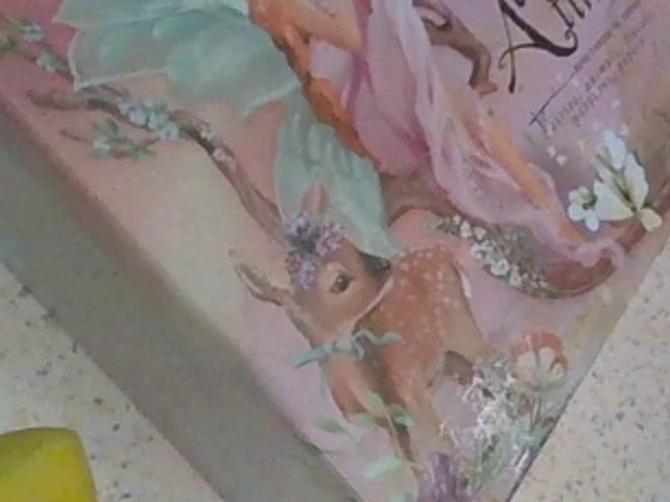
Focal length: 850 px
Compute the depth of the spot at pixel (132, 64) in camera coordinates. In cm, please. 17.7cm
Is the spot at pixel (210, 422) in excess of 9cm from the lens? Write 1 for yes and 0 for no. 1
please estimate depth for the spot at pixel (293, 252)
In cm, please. 18.6cm
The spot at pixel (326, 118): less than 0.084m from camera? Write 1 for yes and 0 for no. 0
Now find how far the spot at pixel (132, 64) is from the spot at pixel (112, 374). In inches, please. 3.9in
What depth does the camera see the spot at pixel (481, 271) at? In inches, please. 8.3in
